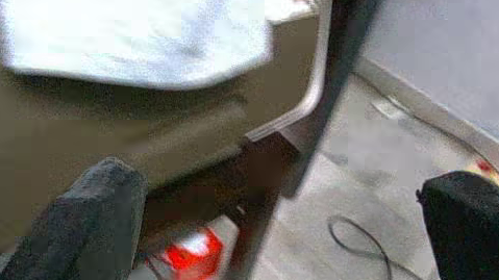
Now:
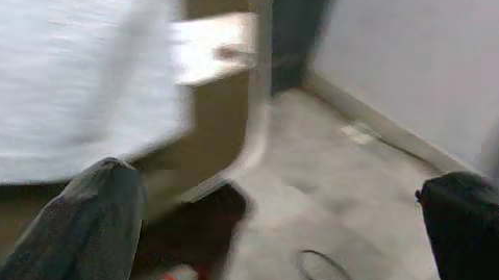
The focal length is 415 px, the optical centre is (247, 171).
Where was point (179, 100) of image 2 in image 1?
[262, 31]
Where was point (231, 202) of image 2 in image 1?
[283, 152]
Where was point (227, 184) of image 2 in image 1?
[280, 134]
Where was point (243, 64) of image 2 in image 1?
[311, 9]
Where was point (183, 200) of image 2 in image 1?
[249, 137]
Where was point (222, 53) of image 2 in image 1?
out of view
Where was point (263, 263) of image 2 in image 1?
[296, 228]
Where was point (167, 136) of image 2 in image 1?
[253, 63]
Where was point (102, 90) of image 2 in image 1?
[207, 9]
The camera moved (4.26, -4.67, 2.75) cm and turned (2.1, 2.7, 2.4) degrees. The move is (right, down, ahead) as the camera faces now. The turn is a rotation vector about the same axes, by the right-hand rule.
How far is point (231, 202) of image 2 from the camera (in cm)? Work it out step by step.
Match in image 1: (283, 152)
Lens distortion: small
Without the rotation = (283, 152) rotated by (-2.1, -2.7, -2.4) degrees = (263, 166)
Parallax in y = 166 - 202 = -36 px
Pixels from centre = 166 - 171 = -5 px
Depth = (focal length × move down - pixels from centre × move ahead) / parallax = (415 × (-4.67) - (-5) × 2.75) / (-36) = (-1938.05 - (-13.75)) / (-36) = -1924.3 / (-36) = 53.5 cm
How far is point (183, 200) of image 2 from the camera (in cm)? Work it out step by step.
Match in image 1: (249, 137)
Lens distortion: small
Without the rotation = (249, 137) rotated by (-2.1, -2.7, -2.4) degrees = (228, 153)
Parallax in y = 153 - 200 = -47 px
Pixels from centre = 153 - 171 = -18 px
Depth = (focal length × move down - pixels from centre × move ahead) / parallax = (415 × (-4.67) - (-18) × 2.75) / (-47) = (-1938.05 - (-49.5)) / (-47) = -1888.55 / (-47) = 40.2 cm
